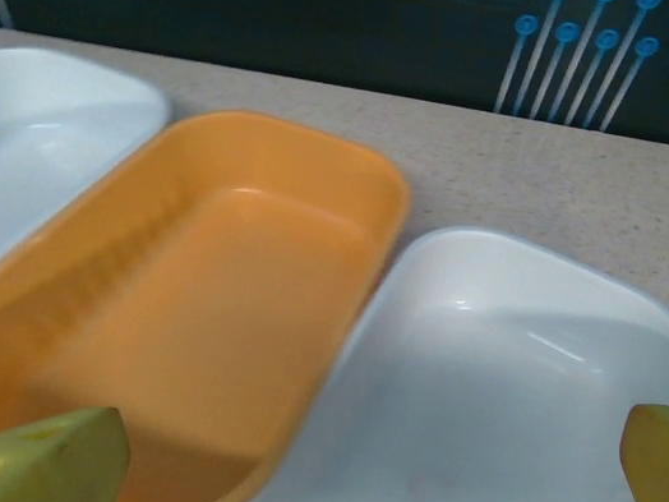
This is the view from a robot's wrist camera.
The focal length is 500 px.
To bring the tool in line with the orange tray @ (189, 299), nudge it left.
To line the gripper up with the white plastic tray @ (464, 424), it needs to move 2.0 inches to the right.
